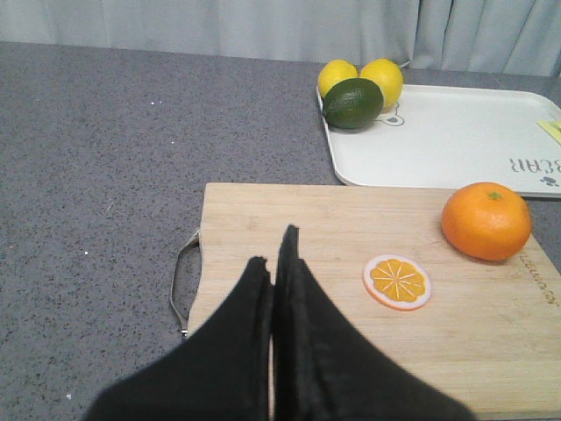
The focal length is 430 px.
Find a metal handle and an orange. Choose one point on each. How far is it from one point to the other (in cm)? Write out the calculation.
Metal handle: pixel (194, 240), depth ≈ 39.8 cm
Orange: pixel (486, 217), depth ≈ 37.9 cm
Gap in the image plane ≈ 26.1 cm
Depth gap = 39.8 - 37.9 = 1.9 cm
Straight-line distance = √(gap in the image plane² + depth gap²) = √(26.1² + 1.9²) = 26.2 cm
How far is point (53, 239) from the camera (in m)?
0.391
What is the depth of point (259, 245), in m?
0.390
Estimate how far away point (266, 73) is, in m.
0.715
